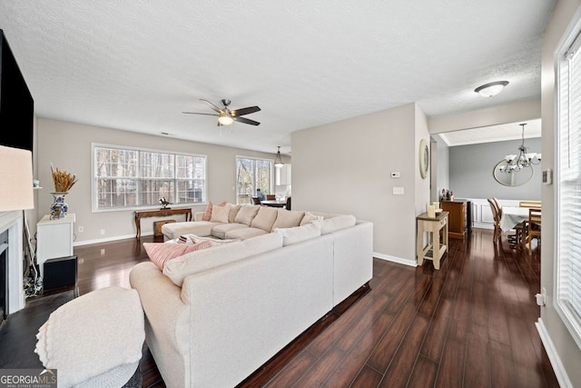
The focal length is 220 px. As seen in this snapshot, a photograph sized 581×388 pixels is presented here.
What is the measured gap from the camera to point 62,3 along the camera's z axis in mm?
1565

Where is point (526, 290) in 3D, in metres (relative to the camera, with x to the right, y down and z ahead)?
(2.76, 1.13, 2.59)

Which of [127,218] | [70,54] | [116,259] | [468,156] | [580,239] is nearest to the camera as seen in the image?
[580,239]

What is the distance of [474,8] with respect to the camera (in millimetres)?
1620

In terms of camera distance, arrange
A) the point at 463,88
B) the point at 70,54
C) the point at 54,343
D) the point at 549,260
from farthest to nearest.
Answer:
1. the point at 463,88
2. the point at 70,54
3. the point at 549,260
4. the point at 54,343

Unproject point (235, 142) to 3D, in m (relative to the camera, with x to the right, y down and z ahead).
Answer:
(-1.59, -1.49, 6.37)

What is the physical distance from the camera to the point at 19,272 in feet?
7.06

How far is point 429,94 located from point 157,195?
6.22 m

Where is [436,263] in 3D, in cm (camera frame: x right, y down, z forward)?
(215, 102, 326)

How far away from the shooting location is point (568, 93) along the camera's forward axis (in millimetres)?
1400

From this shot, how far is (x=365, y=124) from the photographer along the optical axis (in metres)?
3.96

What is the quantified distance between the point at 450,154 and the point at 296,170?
5.35 metres

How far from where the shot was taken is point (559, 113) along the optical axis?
4.79 feet

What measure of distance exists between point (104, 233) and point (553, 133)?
6.91 metres

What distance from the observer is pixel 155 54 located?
2.15 metres

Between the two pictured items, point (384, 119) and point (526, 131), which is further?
point (526, 131)

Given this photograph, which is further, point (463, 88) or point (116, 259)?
point (116, 259)

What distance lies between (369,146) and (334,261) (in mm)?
2514

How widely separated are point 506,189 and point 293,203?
6.04 m

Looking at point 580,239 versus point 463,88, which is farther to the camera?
point 463,88

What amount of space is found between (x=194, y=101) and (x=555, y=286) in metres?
4.23

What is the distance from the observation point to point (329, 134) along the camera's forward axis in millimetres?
4516

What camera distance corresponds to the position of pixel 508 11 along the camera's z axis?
5.44 ft
